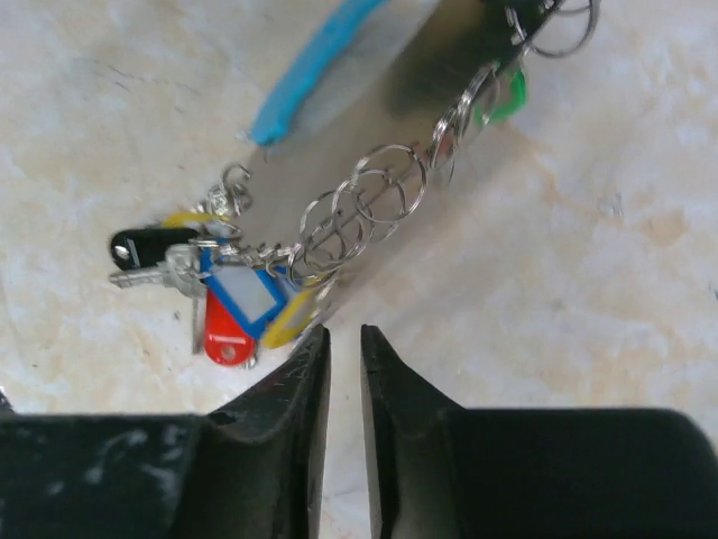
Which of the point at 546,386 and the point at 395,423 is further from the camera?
the point at 546,386

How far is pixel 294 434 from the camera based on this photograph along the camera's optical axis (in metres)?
0.062

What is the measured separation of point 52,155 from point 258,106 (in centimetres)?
10.4

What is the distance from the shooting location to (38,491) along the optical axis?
30 millimetres

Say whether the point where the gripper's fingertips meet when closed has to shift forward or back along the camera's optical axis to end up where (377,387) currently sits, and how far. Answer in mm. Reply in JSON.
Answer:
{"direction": "back", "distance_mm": 58}

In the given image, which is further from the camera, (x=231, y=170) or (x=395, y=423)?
(x=231, y=170)

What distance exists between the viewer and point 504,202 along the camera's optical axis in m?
0.199

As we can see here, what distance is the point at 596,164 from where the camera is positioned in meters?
0.199

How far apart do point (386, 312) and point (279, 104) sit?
103 millimetres

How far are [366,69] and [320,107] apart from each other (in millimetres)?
29

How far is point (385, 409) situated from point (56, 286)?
19.5cm

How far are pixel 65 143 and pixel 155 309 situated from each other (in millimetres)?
95

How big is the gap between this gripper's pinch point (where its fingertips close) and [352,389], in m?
0.054

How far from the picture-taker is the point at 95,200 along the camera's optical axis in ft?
0.685

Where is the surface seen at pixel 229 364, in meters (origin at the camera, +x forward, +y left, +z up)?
(0.192, 0.057, -0.040)

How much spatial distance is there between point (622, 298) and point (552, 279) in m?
0.031

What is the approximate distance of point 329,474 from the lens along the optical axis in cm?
19.0

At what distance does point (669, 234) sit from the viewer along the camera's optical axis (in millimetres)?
194

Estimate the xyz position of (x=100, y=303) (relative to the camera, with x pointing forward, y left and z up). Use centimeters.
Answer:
(20.4, 12.1, -1.4)

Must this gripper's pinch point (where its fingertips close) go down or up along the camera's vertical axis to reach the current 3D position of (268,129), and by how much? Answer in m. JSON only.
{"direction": "up", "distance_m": 0.083}

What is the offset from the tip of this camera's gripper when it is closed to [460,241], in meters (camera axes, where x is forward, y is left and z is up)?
(0.049, -0.049, 0.034)

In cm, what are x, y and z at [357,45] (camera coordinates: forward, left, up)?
(21.0, 0.1, 10.9)

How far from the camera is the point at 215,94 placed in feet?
0.693

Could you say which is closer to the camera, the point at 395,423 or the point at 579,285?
the point at 395,423

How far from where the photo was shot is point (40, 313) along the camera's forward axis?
8.05 inches
